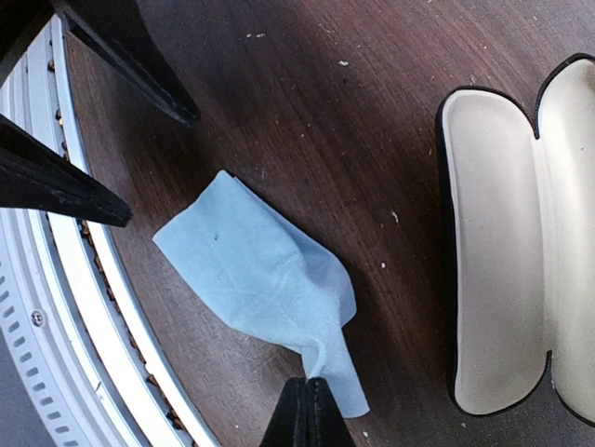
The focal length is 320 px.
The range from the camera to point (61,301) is 147mm.
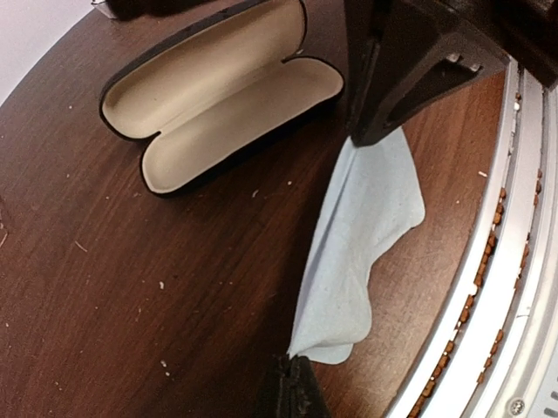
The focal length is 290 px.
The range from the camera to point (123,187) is 208mm.
